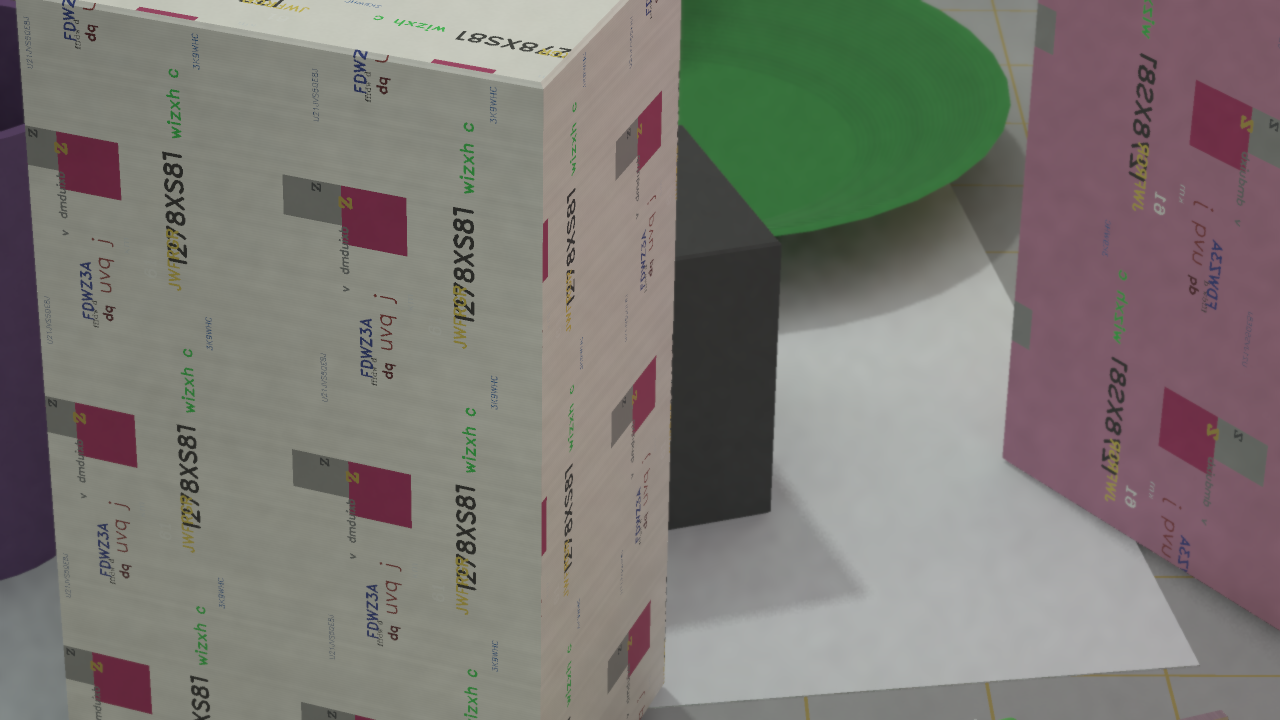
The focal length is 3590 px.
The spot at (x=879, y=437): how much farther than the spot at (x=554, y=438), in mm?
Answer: 179
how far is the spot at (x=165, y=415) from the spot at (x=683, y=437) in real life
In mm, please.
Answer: 146
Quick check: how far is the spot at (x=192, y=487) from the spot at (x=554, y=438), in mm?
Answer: 71
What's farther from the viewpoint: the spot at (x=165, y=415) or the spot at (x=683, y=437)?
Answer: spot at (x=683, y=437)
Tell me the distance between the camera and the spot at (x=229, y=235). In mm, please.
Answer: 616
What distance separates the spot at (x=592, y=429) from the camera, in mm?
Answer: 637
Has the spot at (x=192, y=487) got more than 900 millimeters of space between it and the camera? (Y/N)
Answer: N
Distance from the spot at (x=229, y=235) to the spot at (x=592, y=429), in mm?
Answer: 74
